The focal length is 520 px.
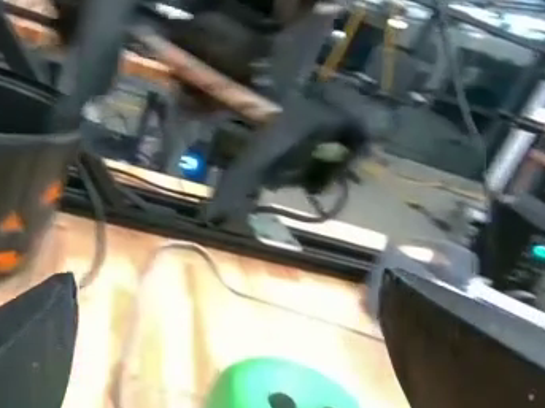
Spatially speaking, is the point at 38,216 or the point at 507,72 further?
the point at 507,72

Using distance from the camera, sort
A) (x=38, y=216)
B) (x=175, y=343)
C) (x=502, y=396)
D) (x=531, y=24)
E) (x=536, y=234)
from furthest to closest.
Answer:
(x=531, y=24)
(x=536, y=234)
(x=175, y=343)
(x=38, y=216)
(x=502, y=396)

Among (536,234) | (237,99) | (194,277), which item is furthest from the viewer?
(536,234)

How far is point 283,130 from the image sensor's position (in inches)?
9.93

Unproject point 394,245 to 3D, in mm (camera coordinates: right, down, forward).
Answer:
(125, 43, 565)

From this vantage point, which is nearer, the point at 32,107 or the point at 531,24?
the point at 32,107

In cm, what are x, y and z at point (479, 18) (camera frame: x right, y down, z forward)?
(176.6, -161.6, 481.3)

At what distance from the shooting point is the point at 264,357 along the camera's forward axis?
0.955 feet

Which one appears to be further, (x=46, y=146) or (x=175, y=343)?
(x=175, y=343)

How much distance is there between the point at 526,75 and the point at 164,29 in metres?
5.461

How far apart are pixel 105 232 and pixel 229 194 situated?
0.987 feet

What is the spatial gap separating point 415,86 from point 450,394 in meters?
5.098

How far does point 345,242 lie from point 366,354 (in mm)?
198

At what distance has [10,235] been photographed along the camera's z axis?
321 millimetres

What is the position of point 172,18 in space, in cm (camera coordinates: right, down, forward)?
(-5.2, -9.6, 26.1)

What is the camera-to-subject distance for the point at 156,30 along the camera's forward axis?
0.262m

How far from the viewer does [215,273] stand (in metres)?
0.519

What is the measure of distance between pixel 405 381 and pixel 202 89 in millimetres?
201

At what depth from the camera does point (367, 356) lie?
499 mm

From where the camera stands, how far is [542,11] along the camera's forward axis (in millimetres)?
4844

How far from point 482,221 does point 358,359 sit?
338.0 centimetres

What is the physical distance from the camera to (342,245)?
0.661 metres

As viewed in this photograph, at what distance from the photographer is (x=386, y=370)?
48.9 centimetres
